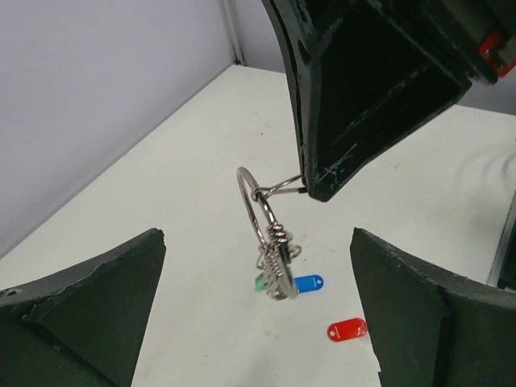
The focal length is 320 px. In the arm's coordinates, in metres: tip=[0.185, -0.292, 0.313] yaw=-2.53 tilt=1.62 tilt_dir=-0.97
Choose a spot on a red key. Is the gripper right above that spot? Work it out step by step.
Red key: at (348, 330)
Where the gripper would land: (304, 381)
Offset right in the image ≈ 0.058 m
Offset up in the image ≈ 0.052 m
Image right, in the arm's axes = (cos(yaw), sin(yaw)) = (cos(-2.53), sin(-2.53)) = (-0.819, -0.574)
Image up, in the arm's axes = (-sin(yaw), cos(yaw)) = (0.574, -0.819)
Move = offset right * image right + offset up * image up = 0.058 * (-0.819, -0.574) + 0.052 * (0.574, -0.819) = (-0.018, -0.076) m
New position = tip + move = (0.185, -0.292) + (-0.018, -0.076) = (0.167, -0.368) m
Length of the move = sqrt((-0.018)^2 + (-0.076)^2) = 0.078 m
Lined up (within 0.02 m)? 0.078 >= 0.02, so no
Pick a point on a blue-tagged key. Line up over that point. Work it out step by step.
Blue-tagged key: at (310, 282)
Where the gripper would land: (304, 381)
Offset right in the image ≈ 0.018 m
Offset up in the image ≈ 0.118 m
Image right, in the arm's axes = (cos(yaw), sin(yaw)) = (cos(-2.53), sin(-2.53)) = (-0.819, -0.574)
Image up, in the arm's axes = (-sin(yaw), cos(yaw)) = (0.574, -0.819)
Move = offset right * image right + offset up * image up = 0.018 * (-0.819, -0.574) + 0.118 * (0.574, -0.819) = (0.053, -0.107) m
New position = tip + move = (0.185, -0.292) + (0.053, -0.107) = (0.238, -0.399) m
Length of the move = sqrt(0.053^2 + (-0.107)^2) = 0.119 m
Lined up before moving (within 0.02 m)? 0.119 >= 0.02, so no
